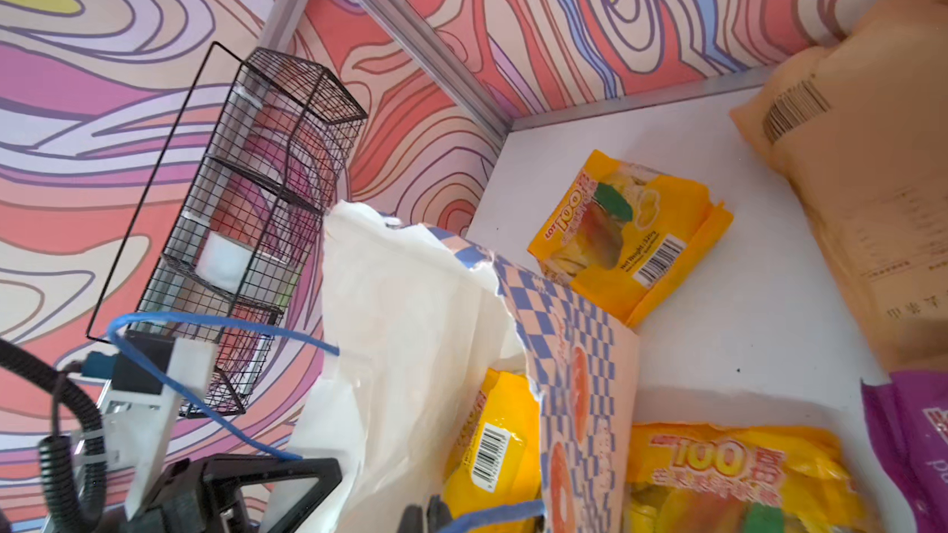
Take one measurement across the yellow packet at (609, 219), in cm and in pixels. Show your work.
Actual size ~ 15.1 cm
Opposite edges: (567, 191), (688, 273)
Apparent size = sqrt((688 - 567)**2 + (273 - 191)**2) = 146 px
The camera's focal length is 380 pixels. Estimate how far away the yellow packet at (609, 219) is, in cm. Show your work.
Depth = focal length * actual size / apparent size = 380 * 15.1 / 146 = 39.3 cm
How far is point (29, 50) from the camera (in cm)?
38.7
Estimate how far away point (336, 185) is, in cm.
57.8
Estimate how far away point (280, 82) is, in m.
0.496
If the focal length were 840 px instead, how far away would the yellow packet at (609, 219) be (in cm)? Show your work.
Depth = focal length * actual size / apparent size = 840 * 15.1 / 146 = 86.9 cm
